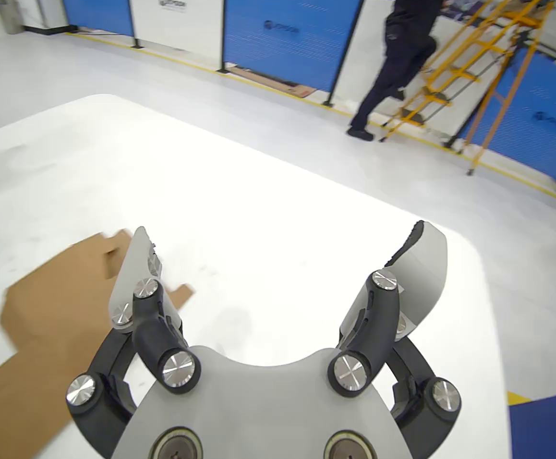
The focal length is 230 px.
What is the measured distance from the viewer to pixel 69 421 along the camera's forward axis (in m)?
0.20

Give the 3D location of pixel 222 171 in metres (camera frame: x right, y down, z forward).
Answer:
(-0.112, -0.106, 0.436)

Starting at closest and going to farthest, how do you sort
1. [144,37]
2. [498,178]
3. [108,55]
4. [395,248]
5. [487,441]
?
[487,441]
[395,248]
[498,178]
[108,55]
[144,37]

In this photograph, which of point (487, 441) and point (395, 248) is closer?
point (487, 441)

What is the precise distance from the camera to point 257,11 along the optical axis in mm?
2235

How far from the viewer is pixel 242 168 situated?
450mm

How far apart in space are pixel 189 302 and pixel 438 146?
2.62 metres

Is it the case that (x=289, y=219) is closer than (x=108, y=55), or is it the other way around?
(x=289, y=219)

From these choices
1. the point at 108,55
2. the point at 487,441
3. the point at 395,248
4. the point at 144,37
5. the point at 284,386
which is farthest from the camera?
the point at 144,37

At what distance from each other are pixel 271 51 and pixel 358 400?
3.16 metres

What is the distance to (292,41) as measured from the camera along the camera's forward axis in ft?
7.69

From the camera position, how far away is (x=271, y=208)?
0.40 metres

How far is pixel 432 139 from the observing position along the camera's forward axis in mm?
2228

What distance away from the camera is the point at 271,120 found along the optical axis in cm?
195.2

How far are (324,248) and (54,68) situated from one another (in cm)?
322.7

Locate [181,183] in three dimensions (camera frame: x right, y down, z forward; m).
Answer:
(-0.174, -0.076, 0.400)

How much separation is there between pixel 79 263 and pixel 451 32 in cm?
275.6

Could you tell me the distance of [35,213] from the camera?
12.51 inches

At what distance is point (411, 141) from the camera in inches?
83.33

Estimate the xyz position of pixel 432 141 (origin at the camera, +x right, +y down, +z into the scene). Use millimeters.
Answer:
(1495, -841, 2197)

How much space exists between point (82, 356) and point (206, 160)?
0.34 meters

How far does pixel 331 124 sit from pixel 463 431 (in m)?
2.19

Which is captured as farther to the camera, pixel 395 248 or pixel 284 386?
pixel 395 248
